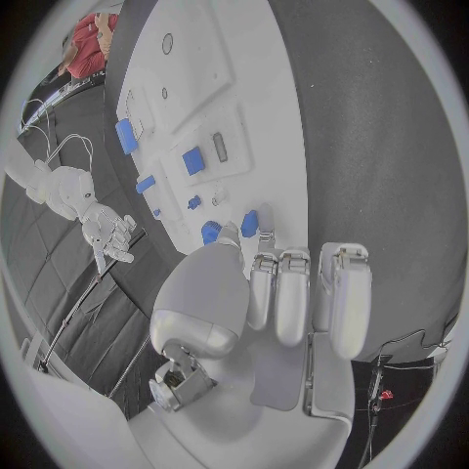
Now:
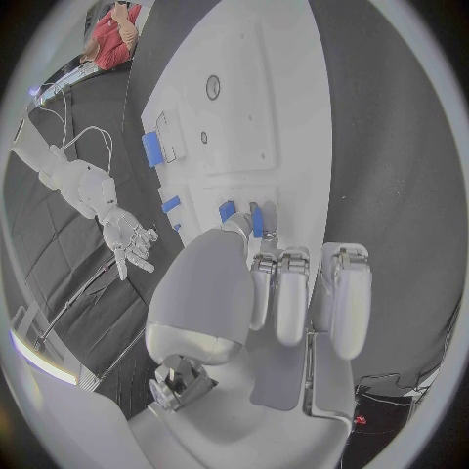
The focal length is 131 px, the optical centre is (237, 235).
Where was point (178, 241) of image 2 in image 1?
[164, 235]
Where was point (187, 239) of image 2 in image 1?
[170, 227]
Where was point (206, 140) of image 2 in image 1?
[166, 94]
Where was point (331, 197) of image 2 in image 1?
[301, 94]
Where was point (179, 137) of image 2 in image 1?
[146, 109]
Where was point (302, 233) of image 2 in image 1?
[278, 149]
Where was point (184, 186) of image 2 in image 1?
[155, 160]
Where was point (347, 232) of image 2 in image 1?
[332, 130]
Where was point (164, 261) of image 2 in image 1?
[159, 267]
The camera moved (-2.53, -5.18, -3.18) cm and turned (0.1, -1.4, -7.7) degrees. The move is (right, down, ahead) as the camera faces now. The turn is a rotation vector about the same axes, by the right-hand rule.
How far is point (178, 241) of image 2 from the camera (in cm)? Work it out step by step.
Match in image 1: (164, 235)
Lens distortion: too large to triangulate
Estimated depth ≈ 44.9 cm
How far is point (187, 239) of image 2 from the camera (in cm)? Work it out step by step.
Match in image 1: (170, 227)
Lens distortion: too large to triangulate
Estimated depth ≈ 36.8 cm
